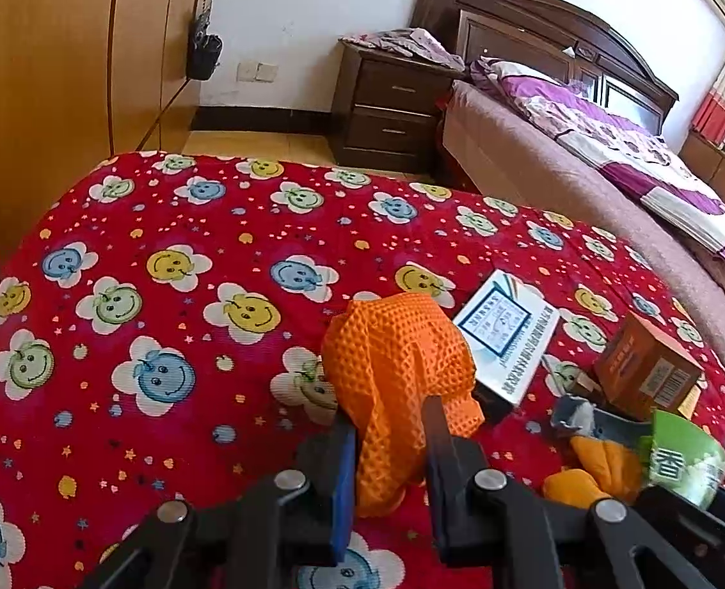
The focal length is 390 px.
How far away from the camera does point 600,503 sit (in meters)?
0.062

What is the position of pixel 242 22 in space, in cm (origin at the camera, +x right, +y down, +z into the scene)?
(-55.0, -118.3, 135.8)

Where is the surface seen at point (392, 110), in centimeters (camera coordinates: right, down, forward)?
(11.2, -75.6, 149.4)

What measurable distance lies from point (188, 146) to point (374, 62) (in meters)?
0.857

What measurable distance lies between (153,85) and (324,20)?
1.041 meters

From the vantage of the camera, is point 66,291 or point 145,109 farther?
point 145,109

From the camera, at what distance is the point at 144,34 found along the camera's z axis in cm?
58.5

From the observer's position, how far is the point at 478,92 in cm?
140.8

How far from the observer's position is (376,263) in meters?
0.244

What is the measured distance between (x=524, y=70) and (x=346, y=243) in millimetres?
1618

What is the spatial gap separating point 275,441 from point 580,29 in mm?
2449

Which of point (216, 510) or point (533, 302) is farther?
point (533, 302)

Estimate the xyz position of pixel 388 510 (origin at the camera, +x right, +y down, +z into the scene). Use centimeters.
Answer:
(0.7, 6.2, 10.0)

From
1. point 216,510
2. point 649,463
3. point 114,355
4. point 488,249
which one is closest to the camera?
point 216,510

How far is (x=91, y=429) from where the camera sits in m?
0.128

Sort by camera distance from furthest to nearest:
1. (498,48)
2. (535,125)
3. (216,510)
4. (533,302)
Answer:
(498,48) > (535,125) > (533,302) > (216,510)

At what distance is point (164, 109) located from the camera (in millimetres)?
943

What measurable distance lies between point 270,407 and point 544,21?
2259 millimetres

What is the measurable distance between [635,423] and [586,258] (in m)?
0.196

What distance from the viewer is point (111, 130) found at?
1.778 ft

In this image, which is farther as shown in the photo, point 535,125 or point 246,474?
point 535,125

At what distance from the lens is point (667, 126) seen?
2.180 meters

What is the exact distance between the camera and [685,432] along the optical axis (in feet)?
0.441
